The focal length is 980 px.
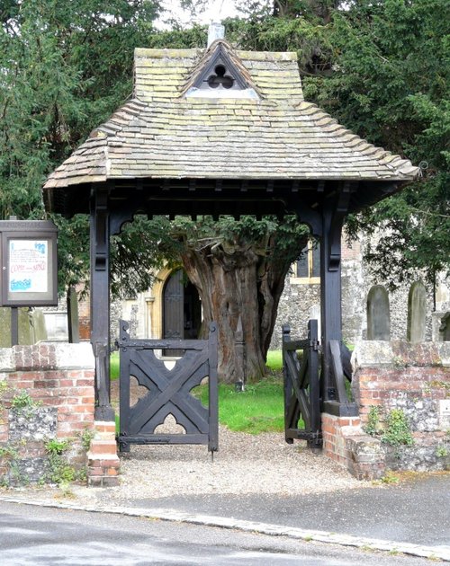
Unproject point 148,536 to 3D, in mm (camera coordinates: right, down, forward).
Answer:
(-537, 1794, 6910)

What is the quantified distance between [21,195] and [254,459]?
728 centimetres

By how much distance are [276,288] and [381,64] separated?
275 inches

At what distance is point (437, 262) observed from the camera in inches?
643

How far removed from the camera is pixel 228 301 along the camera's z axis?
21172 mm

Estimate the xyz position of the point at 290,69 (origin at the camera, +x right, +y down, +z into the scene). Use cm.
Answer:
(81, -265, 1215)

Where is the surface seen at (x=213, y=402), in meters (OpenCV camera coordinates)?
(-0.12, 1.27, 10.31)

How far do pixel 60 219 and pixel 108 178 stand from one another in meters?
7.60

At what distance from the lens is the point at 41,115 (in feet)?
57.6

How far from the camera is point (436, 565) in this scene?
20.2 ft

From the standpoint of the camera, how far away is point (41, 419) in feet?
30.6

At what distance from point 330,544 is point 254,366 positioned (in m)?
14.5

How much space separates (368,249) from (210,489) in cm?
1228

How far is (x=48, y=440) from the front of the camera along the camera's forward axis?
930 centimetres

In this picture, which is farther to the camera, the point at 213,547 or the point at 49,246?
the point at 49,246

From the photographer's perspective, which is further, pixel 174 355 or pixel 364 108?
pixel 174 355

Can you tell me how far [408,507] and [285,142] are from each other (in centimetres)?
448

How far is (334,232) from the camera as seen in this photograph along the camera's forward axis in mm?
10883

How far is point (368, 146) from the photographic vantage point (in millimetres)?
10828

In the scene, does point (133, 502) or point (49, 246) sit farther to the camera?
point (49, 246)

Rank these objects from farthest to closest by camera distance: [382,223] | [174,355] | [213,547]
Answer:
1. [174,355]
2. [382,223]
3. [213,547]

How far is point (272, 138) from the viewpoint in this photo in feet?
35.7

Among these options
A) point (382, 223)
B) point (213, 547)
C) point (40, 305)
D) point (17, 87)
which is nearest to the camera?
point (213, 547)
